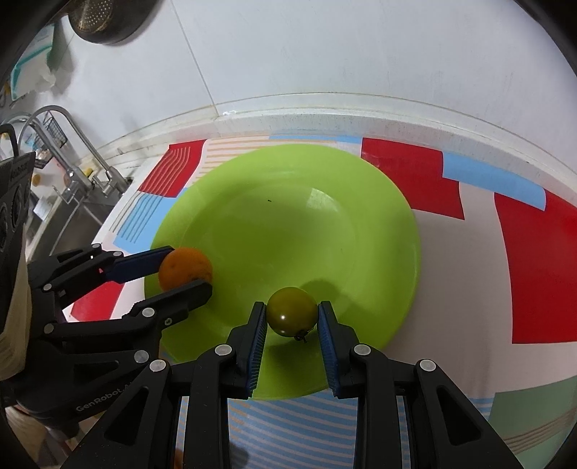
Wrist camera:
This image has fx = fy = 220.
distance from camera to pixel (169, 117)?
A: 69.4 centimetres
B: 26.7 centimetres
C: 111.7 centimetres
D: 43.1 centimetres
B

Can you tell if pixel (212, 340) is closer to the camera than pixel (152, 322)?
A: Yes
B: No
B

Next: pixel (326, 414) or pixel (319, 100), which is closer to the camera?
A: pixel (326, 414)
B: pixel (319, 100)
A

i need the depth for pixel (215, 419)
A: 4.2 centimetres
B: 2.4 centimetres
A

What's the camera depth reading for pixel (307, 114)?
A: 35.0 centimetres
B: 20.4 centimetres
B

